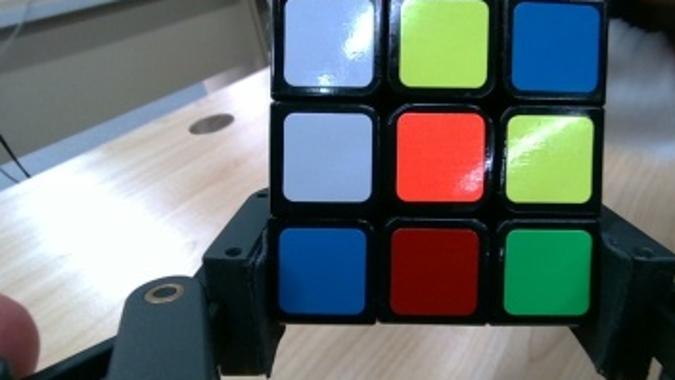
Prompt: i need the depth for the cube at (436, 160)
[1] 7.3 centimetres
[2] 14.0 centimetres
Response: 1

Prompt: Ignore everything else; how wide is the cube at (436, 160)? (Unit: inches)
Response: 0.6 inches.

